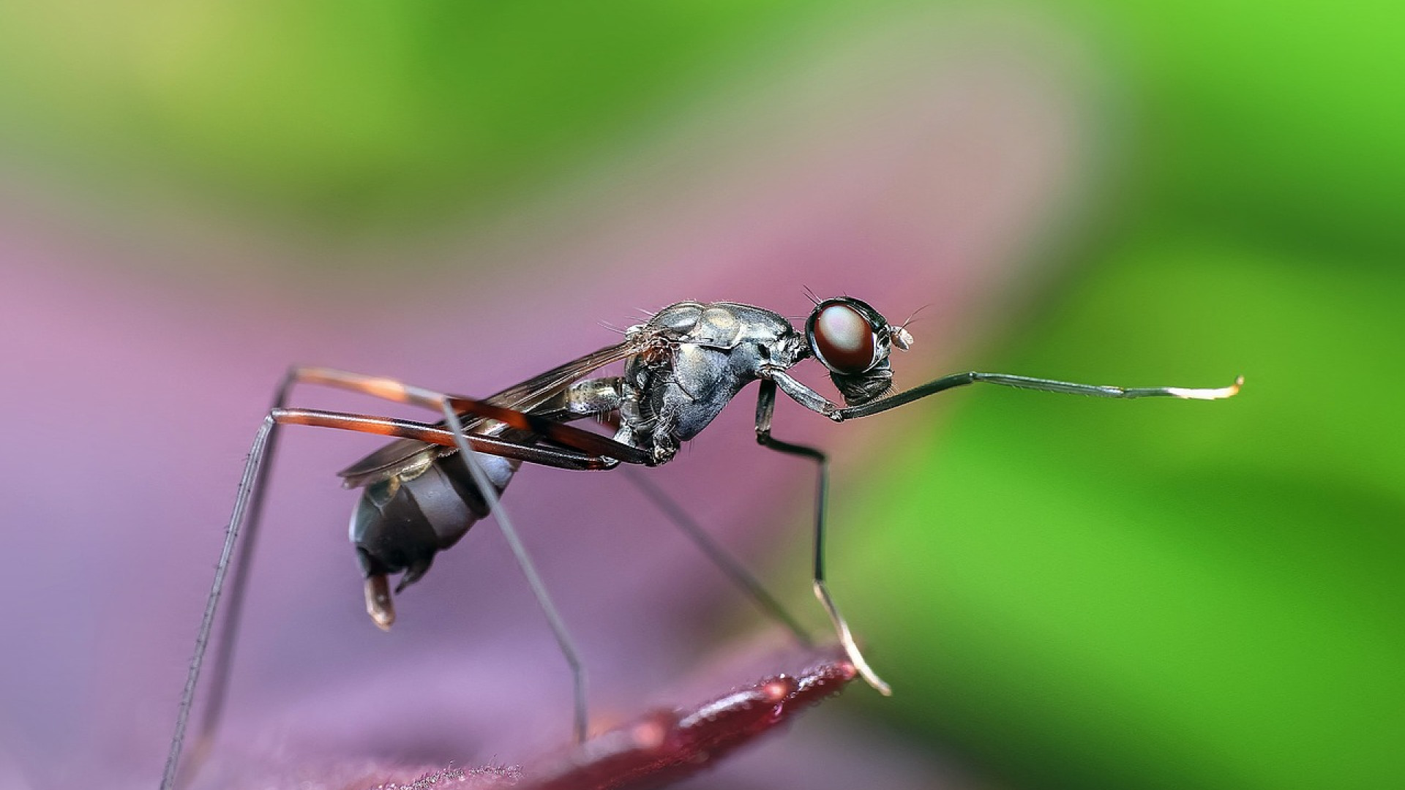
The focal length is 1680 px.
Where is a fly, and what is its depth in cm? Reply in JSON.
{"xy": [541, 431], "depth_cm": 2.1}
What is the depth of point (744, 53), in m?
0.022
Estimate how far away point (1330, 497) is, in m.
0.017
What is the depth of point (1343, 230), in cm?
1.9
